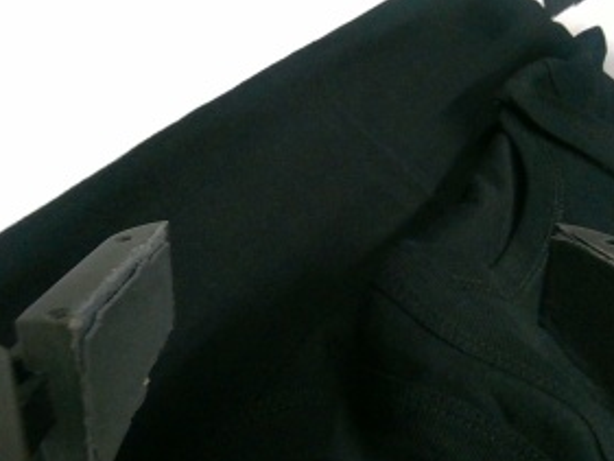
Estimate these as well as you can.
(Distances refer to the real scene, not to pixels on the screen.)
[INFO] the point at (42, 418) to the point at (27, 92) dist: 0.13 m
[INFO] estimated depth of the point at (71, 73): 0.17 m
[INFO] Euclidean the point at (435, 29)–the point at (243, 129): 0.14 m
[INFO] line length the point at (307, 221) to the point at (71, 73): 0.10 m
[INFO] closest to lens, the point at (243, 129) or the point at (42, 418): the point at (42, 418)
[INFO] foreground pick, the point at (27, 92) vs the point at (435, 29): the point at (27, 92)
[INFO] the point at (307, 221) depth: 0.17 m
[INFO] the point at (27, 138) camera range: 0.15 m
